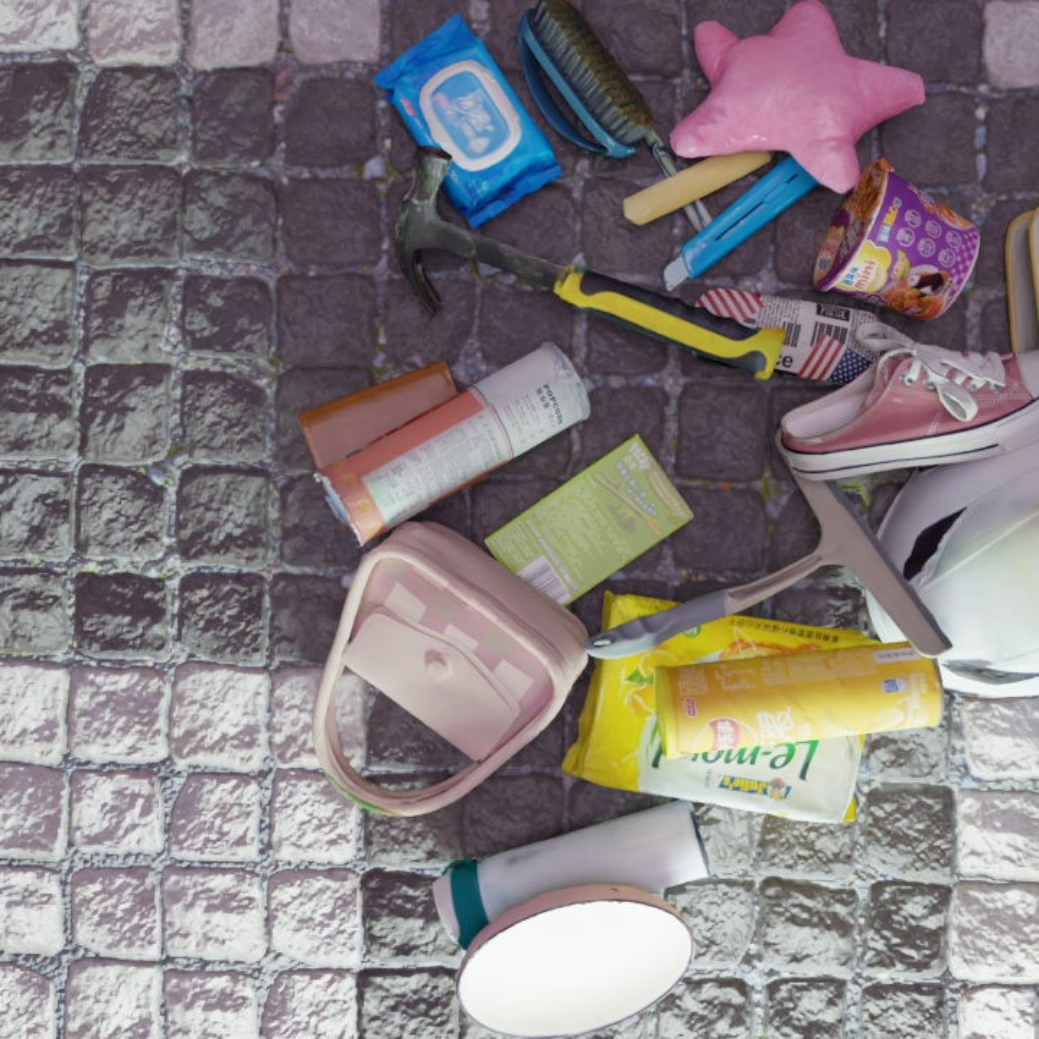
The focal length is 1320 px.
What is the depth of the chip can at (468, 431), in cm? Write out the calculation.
Edge pixels: (332, 512), (577, 372)
True size across the line of sight ≈ 22.3 cm
Apparent size = √((577 − 332)² + (512 − 372)²) = 282 px
Depth = focal length × true size ÷ apparent size = 1320 × 22.3 ÷ 282 = 104.4 cm
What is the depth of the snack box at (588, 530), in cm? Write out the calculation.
Edge pixels: (517, 574), (666, 472)
True size across the line of sight ≈ 15.0 cm
Apparent size = √((666 − 517)² + (574 − 472)²) = 181 px
Depth = focal length × true size ÷ apparent size = 1320 × 15.0 ÷ 181 = 109.4 cm
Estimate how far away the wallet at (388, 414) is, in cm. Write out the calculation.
Edge pixels: (306, 444), (452, 376)
True size across the line of sight ≈ 13.3 cm
Apparent size = √((452 − 306)² + (444 − 376)²) = 161 px
Depth = focal length × true size ÷ apparent size = 1320 × 13.3 ÷ 161 = 109.0 cm
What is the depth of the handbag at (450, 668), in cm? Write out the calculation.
Edge pixels: (509, 570), (350, 800)
True size across the line of sight ≈ 22.6 cm
Apparent size = √((509 − 350)² + (800 − 570)²) = 280 px
Depth = focal length × true size ÷ apparent size = 1320 × 22.6 ÷ 280 = 106.5 cm
